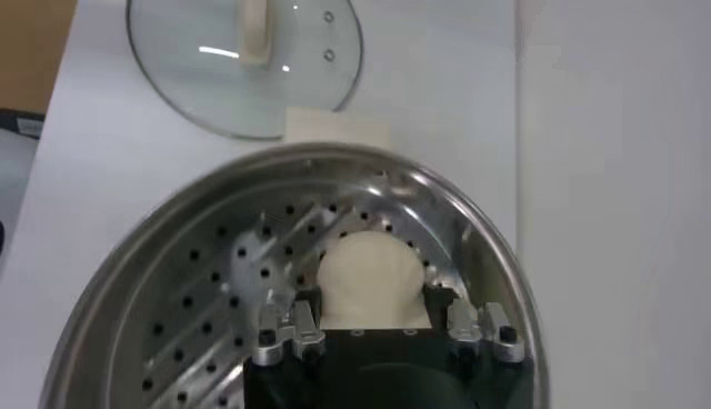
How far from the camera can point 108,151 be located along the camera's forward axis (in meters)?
0.399

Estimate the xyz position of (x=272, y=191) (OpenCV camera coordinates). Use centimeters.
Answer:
(-6.8, -1.6, 29.3)

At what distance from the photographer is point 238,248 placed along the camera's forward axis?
0.281 meters

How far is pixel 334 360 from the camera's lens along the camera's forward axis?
0.487 feet

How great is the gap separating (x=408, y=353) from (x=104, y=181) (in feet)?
1.285

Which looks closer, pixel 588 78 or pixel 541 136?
pixel 541 136

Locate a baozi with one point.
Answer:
(370,270)

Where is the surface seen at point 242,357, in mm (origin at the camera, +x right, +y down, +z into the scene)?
(-85, 107, 267)

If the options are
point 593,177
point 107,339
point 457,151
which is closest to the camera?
point 107,339

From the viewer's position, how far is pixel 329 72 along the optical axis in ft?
1.606

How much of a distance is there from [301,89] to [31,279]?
0.355 meters

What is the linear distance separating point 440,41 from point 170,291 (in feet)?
1.632

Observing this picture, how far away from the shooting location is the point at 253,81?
45.6cm

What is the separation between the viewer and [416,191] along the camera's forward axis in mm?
276

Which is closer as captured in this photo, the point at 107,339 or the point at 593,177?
the point at 107,339

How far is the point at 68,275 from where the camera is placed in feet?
1.206

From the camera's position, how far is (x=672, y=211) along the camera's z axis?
60.7 cm

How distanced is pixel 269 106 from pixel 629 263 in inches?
23.19
